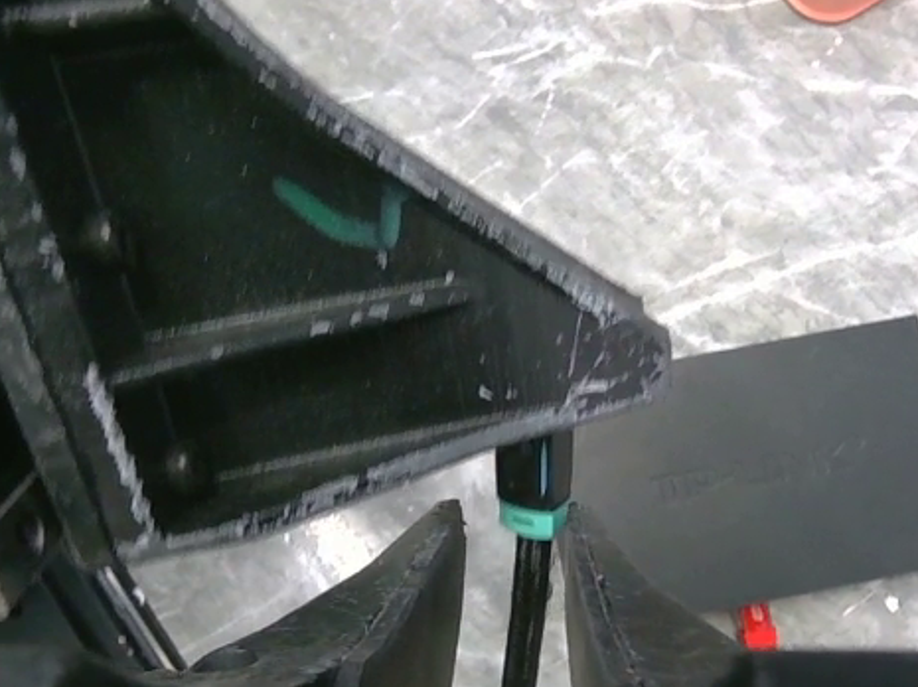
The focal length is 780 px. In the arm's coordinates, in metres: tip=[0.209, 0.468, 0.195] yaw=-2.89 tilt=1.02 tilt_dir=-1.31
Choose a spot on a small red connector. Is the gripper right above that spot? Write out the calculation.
Small red connector: pixel (753, 624)
Spot straight below the gripper: (510, 522)
Offset right in the picture: about 0.085 m
Offset up in the picture: about -0.035 m
Picture right, in the arm's axes = (cos(yaw), sin(yaw)) = (cos(-2.89), sin(-2.89)) = (-0.969, -0.249)
Picture up, in the arm's axes = (-sin(yaw), cos(yaw)) = (0.249, -0.969)
Move = offset right * picture right + offset up * picture up = 0.085 * (-0.969, -0.249) + (-0.035) * (0.249, -0.969) = (-0.091, 0.013) m
Target = tip + move = (0.209, 0.468) + (-0.091, 0.013) = (0.118, 0.481) m
Distance to move = sqrt((-0.091)^2 + 0.013^2) = 0.092 m
Lined up (within 0.02 m)? 0.092 >= 0.02, so no
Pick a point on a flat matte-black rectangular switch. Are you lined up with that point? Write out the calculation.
Flat matte-black rectangular switch: pixel (780, 470)
Spot straight below the gripper: (510, 522)
Offset right in the picture: about 0.095 m
Offset up in the picture: about 0.024 m
Picture right, in the arm's axes = (cos(yaw), sin(yaw)) = (cos(-2.89), sin(-2.89)) = (-0.969, -0.249)
Picture up, in the arm's axes = (-sin(yaw), cos(yaw)) = (0.249, -0.969)
Move = offset right * picture right + offset up * picture up = 0.095 * (-0.969, -0.249) + 0.024 * (0.249, -0.969) = (-0.086, -0.047) m
Target = tip + move = (0.209, 0.468) + (-0.086, -0.047) = (0.123, 0.421) m
Distance to move = sqrt((-0.086)^2 + (-0.047)^2) = 0.098 m
Lined up (within 0.02 m)? 0.098 >= 0.02, so no
